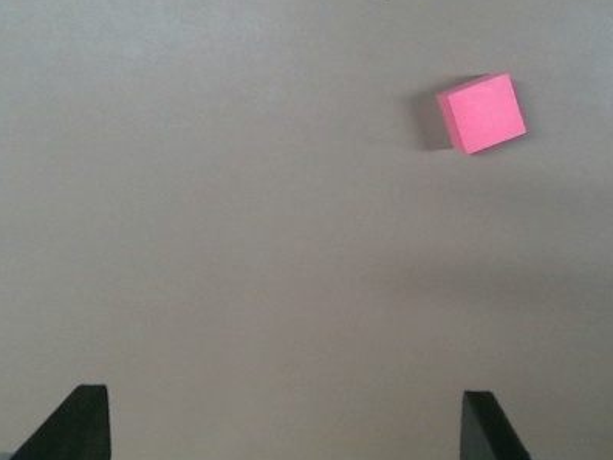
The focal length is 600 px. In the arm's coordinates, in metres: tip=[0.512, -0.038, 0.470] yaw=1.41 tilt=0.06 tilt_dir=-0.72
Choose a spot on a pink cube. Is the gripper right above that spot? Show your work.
Pink cube: at (482, 112)
Where the gripper would land: (328, 193)
Offset right in the picture ≈ 0.147 m
Offset up in the picture ≈ 0.082 m
Picture right, in the arm's axes = (cos(yaw), sin(yaw)) = (cos(1.41), sin(1.41)) = (0.160, 0.987)
Picture up, in the arm's axes = (-sin(yaw), cos(yaw)) = (-0.987, 0.160)
Move = offset right · picture right + offset up · picture up = 0.147 · (0.160, 0.987) + 0.082 · (-0.987, 0.160) = (-0.057, 0.158) m
Goal = tip + move = (0.512, -0.038) + (-0.057, 0.158) = (0.455, 0.120) m
Length of the move = √((-0.057)² + 0.158²) = 0.168 m
Lined up (within 0.02 m)? 0.168 ≥ 0.02, so no
